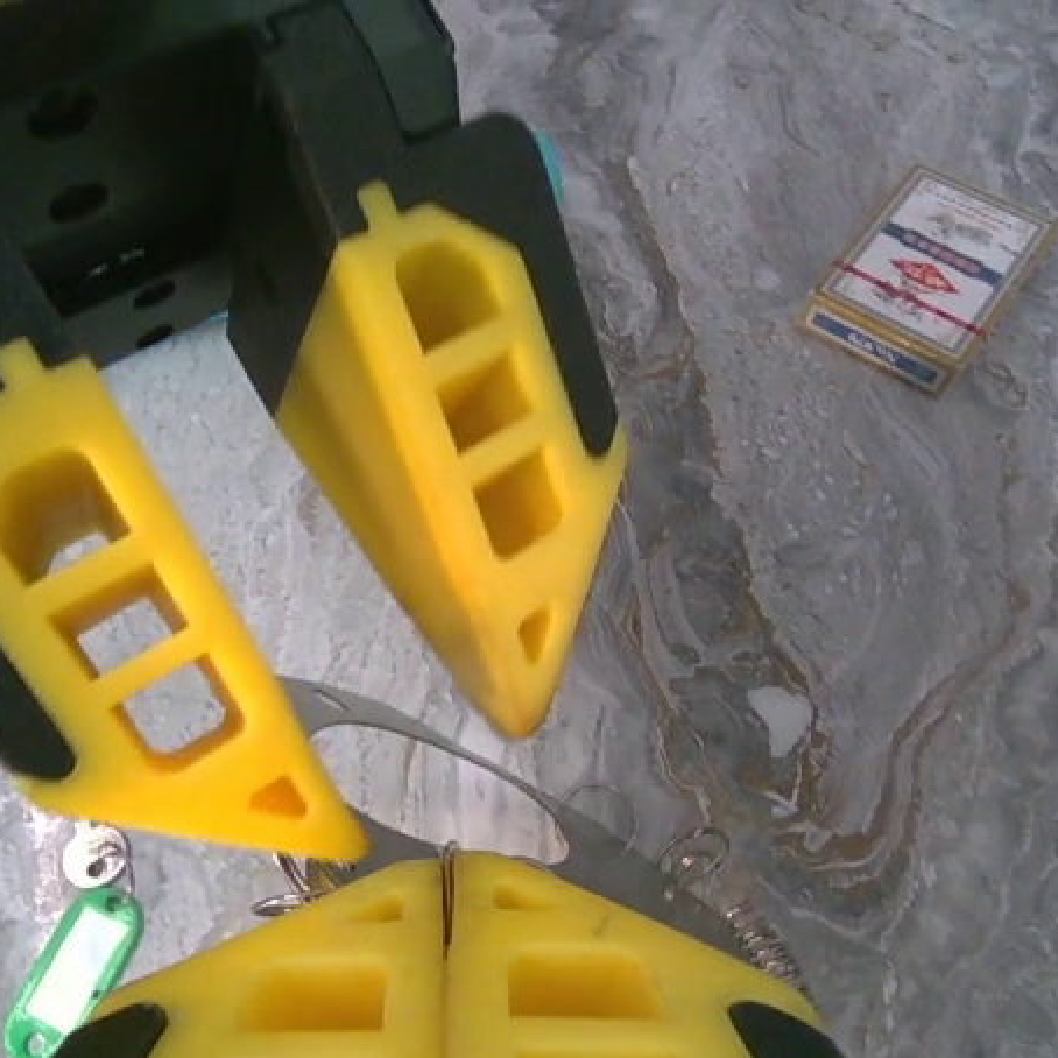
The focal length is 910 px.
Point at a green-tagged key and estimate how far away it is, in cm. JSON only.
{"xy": [73, 979], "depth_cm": 24.8}
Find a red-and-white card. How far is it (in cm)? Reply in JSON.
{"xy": [924, 276], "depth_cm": 33.1}
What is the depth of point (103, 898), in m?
0.258
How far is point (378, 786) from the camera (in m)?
0.272
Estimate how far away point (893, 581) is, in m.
0.296
